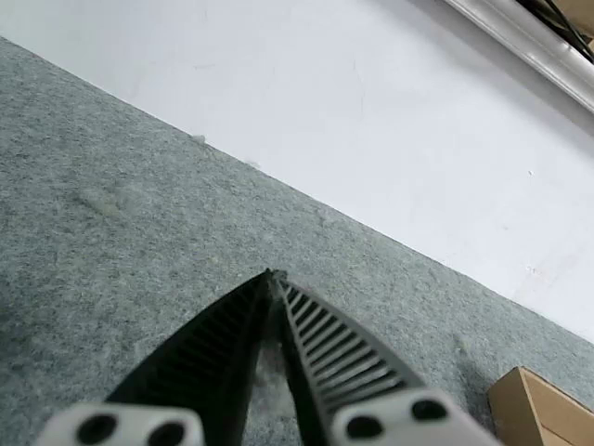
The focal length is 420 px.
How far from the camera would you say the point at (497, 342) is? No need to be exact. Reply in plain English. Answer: The point at (497, 342) appears at a camera distance of 46cm.
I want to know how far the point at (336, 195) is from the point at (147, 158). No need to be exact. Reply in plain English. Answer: A straight line from the point at (336, 195) to the point at (147, 158) would be 21cm long.
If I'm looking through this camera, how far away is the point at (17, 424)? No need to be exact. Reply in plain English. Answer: The distance between the lens and the point at (17, 424) is 17cm.
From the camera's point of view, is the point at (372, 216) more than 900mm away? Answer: No
